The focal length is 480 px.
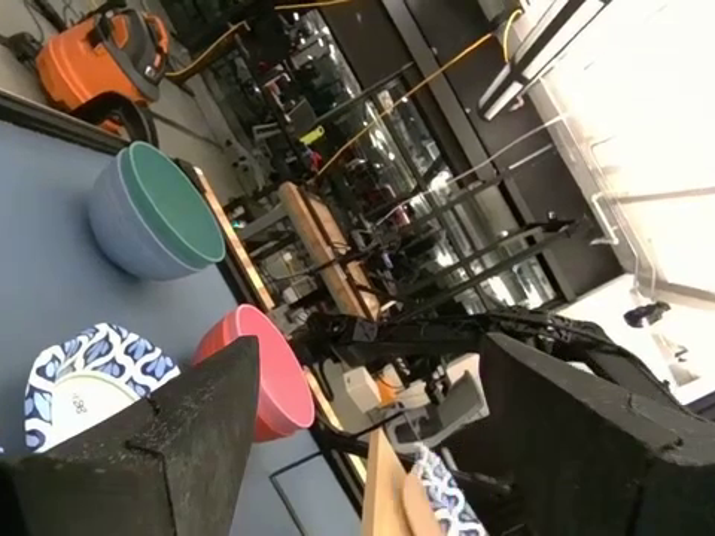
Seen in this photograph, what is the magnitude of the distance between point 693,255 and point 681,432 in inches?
163.16

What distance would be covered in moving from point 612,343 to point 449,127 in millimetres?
4353

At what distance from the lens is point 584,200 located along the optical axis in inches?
173.81

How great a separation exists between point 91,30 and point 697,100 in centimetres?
341.1

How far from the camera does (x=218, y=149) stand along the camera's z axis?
16.784 ft

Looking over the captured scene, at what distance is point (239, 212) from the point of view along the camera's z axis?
3053 millimetres

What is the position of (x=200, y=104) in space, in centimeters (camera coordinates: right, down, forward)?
(-175.4, -181.2, 526.3)

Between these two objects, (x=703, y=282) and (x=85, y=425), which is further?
(x=703, y=282)

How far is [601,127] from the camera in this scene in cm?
392.1

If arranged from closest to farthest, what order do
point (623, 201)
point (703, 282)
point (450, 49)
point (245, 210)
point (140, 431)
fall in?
1. point (140, 431)
2. point (245, 210)
3. point (703, 282)
4. point (623, 201)
5. point (450, 49)

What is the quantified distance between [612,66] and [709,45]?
80.3 cm

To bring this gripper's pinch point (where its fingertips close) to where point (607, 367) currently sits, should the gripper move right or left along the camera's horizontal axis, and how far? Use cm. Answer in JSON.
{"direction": "right", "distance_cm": 29.2}

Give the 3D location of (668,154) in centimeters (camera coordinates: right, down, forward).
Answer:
(208.3, -76.6, 337.0)

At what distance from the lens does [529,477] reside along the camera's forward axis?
0.086 m

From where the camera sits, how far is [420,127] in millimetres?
4703

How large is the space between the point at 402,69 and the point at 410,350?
445.2 cm

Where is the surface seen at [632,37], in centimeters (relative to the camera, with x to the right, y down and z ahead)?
(177.1, -148.9, 323.0)

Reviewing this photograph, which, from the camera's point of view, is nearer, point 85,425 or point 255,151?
point 85,425

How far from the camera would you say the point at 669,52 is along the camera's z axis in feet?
9.856

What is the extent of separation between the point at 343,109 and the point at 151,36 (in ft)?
8.064

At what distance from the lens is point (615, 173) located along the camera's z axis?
157.02 inches

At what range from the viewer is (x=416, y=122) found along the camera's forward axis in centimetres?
470.4

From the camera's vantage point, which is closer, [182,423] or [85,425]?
[182,423]

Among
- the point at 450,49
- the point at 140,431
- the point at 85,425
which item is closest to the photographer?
the point at 140,431

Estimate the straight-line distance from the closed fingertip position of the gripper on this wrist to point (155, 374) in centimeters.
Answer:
36.7

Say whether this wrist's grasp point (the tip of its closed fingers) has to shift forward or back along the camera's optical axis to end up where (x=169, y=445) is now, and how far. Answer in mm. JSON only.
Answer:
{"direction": "back", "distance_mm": 52}

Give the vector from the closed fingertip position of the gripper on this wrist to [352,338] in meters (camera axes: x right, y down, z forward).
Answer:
(-0.013, 0.092, 0.655)
